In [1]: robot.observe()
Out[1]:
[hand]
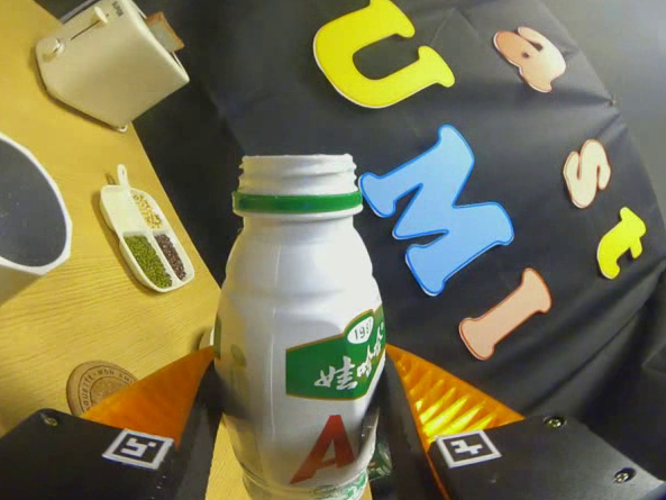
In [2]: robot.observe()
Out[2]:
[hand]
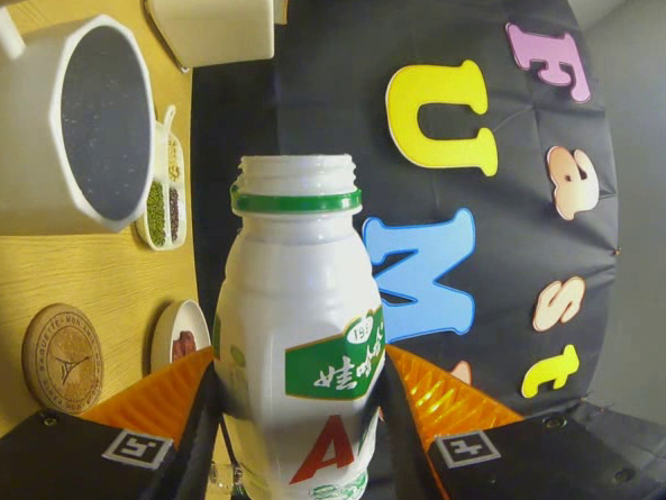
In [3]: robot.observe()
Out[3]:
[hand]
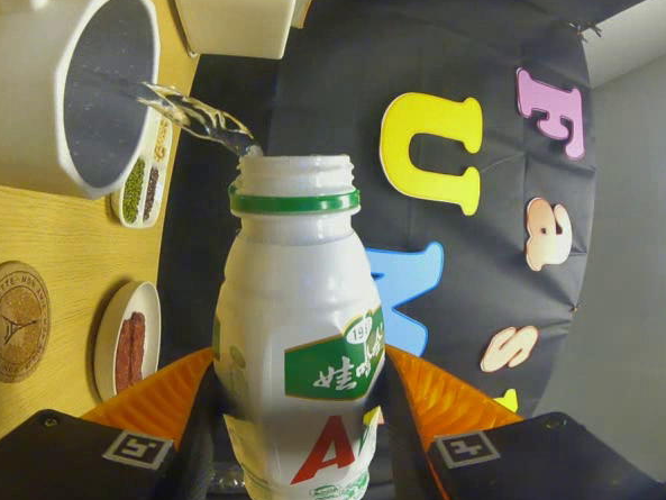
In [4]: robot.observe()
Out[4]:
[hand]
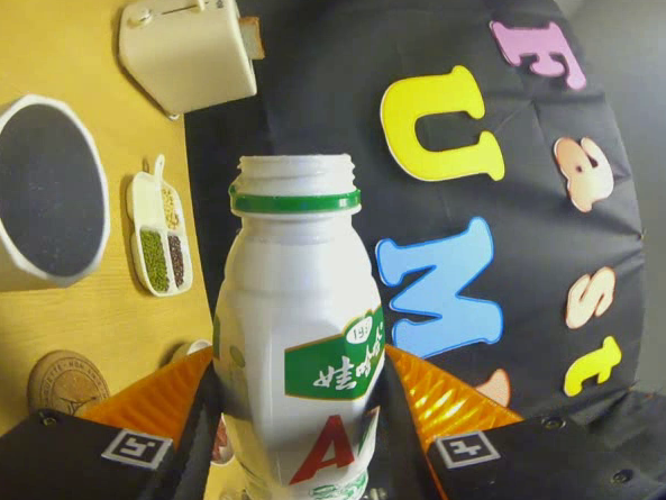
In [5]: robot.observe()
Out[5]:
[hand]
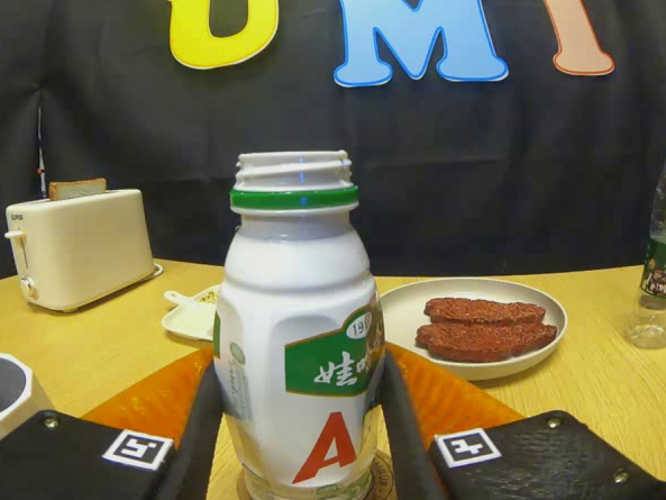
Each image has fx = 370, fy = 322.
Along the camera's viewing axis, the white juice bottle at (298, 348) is 10 centimetres out.
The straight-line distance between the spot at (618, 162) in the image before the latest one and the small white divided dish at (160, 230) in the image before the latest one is 119 centimetres.
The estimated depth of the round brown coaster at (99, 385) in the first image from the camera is 21 centimetres.
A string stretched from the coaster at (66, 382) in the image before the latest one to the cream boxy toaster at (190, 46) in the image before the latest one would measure 44 centimetres.
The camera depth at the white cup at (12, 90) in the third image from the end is 5 centimetres.
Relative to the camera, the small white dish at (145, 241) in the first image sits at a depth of 41 centimetres.
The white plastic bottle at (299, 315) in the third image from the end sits 10 centimetres from the camera.
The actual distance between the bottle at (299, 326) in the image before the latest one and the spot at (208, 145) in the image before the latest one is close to 74 centimetres.
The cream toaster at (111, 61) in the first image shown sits 36 centimetres from the camera.
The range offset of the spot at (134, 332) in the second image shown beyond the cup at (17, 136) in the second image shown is 26 centimetres.
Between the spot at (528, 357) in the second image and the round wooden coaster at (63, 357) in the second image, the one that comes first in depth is the round wooden coaster at (63, 357) in the second image.
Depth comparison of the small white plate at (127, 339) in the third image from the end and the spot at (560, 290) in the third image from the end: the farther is the spot at (560, 290) in the third image from the end.
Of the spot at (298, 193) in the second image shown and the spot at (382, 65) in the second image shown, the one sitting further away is the spot at (382, 65) in the second image shown.
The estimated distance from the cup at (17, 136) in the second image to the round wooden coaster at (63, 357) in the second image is 19 centimetres.
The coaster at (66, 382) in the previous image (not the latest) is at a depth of 19 centimetres.
